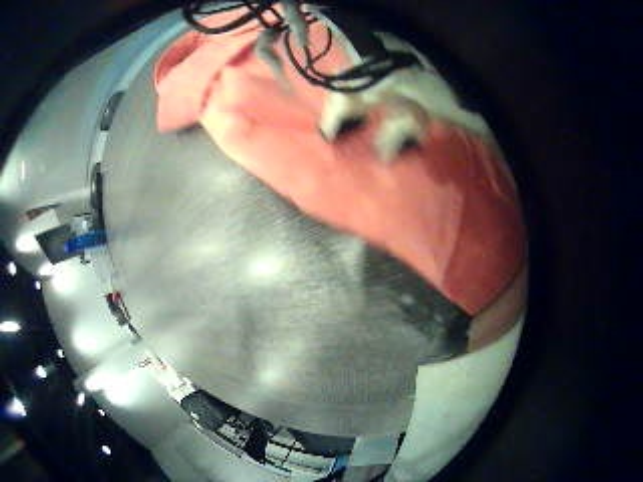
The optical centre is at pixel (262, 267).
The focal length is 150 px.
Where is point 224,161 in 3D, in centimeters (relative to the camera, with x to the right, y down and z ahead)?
(-2.6, -7.3, 8.8)

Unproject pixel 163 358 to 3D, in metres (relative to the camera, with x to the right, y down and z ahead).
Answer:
(-0.359, 0.335, 0.436)

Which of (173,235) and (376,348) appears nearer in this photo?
(376,348)

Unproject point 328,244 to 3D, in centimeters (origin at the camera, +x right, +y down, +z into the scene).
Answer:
(3.4, -1.2, 7.2)

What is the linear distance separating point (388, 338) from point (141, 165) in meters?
0.328

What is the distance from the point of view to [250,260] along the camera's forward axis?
10.1 cm

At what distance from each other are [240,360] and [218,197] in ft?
0.526

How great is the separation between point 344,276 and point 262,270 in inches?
1.97

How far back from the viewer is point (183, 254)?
0.141 meters

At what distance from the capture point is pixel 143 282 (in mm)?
256

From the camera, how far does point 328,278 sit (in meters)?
0.077

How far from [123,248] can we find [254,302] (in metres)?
0.409

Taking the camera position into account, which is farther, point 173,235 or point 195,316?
point 195,316

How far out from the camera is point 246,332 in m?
0.127

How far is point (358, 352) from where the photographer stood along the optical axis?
7.8 centimetres

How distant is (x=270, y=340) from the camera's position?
0.114m

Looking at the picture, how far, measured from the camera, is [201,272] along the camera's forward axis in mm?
133

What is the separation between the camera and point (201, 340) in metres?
0.181

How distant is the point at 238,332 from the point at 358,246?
0.393ft

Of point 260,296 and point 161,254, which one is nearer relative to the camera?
point 260,296

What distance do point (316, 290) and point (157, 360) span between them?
11.195ft

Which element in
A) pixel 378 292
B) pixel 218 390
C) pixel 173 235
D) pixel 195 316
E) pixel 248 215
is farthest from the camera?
pixel 218 390

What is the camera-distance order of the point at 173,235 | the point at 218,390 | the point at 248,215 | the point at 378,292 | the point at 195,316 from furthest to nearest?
the point at 218,390, the point at 195,316, the point at 173,235, the point at 248,215, the point at 378,292
